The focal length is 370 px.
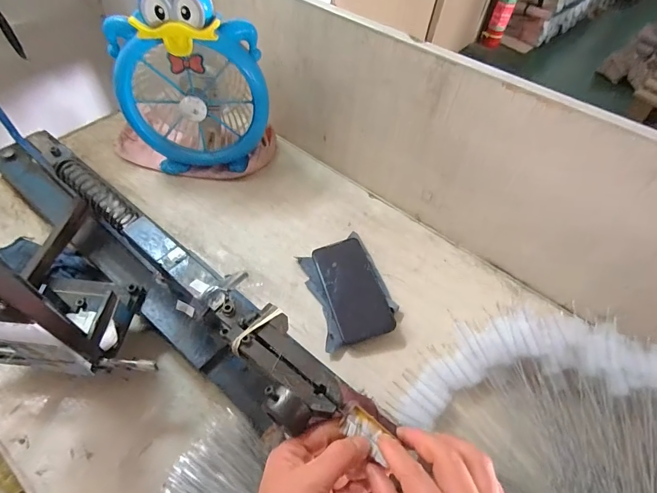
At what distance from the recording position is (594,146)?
41.9cm

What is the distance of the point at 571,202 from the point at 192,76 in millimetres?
571

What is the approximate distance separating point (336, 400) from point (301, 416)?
3.2 centimetres

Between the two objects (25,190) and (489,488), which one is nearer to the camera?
(489,488)

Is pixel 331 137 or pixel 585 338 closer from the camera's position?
pixel 585 338

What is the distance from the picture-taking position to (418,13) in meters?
1.897

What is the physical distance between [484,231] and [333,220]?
0.800 ft

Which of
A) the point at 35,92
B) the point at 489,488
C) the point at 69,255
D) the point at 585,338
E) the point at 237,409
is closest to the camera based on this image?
the point at 489,488

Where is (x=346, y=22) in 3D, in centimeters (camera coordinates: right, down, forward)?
(2.6, -31.5, 52.7)

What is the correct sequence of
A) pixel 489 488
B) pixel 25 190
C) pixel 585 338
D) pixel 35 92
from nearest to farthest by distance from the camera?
pixel 489 488, pixel 585 338, pixel 25 190, pixel 35 92

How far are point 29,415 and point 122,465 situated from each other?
0.464 feet

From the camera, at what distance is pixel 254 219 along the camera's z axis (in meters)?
0.634

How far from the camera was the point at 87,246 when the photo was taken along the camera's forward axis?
533mm

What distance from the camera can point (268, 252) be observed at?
0.598 meters

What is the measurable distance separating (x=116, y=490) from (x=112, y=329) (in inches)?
6.67

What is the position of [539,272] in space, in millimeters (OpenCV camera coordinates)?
(314, 38, 556)

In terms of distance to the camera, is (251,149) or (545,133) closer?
(545,133)

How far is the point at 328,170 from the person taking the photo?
0.717 m

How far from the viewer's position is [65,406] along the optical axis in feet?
1.498

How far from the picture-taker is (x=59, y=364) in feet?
1.278

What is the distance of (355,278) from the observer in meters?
0.550

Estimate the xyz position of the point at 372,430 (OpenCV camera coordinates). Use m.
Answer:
(0.036, 0.151, 0.306)

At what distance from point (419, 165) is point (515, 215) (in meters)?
0.158
